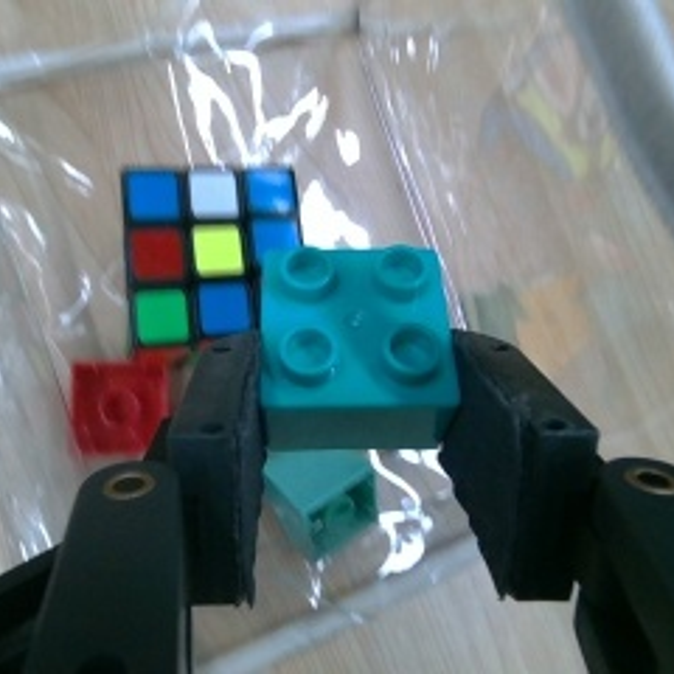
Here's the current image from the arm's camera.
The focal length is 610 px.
[INFO] the teal brick at x=358, y=358_width: 3.0cm.
[INFO] Euclidean distance the teal brick at x=358, y=358 to the cube puzzle at x=209, y=217: 10.6cm.
[INFO] depth of the cube puzzle at x=209, y=217: 18.8cm.
[INFO] distance from camera to the teal brick at x=358, y=358: 9.7cm.
